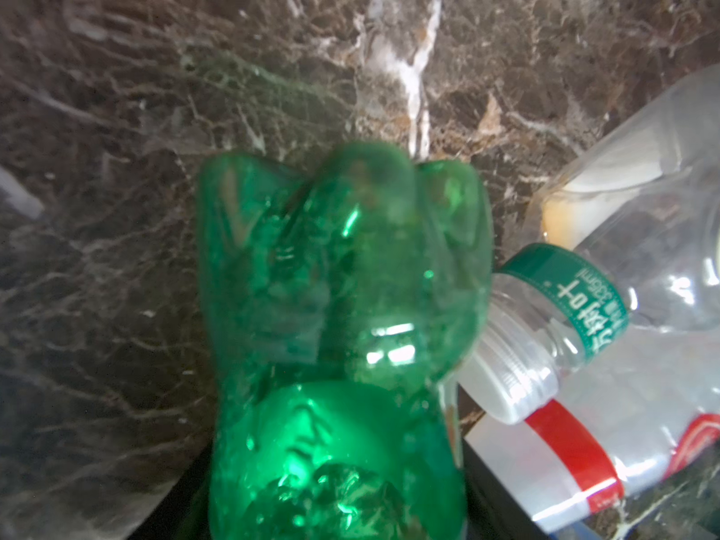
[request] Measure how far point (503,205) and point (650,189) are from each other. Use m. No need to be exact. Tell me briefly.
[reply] The real-world distance between point (503,205) and point (650,189) is approximately 0.04 m.
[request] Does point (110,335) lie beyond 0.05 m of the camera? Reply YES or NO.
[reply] YES
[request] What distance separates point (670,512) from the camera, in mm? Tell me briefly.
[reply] Point (670,512) is at a depth of 285 mm.
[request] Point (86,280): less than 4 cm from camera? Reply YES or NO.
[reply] NO
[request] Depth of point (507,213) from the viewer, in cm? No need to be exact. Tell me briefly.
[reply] Along the camera's viewing axis, point (507,213) is 14 cm out.
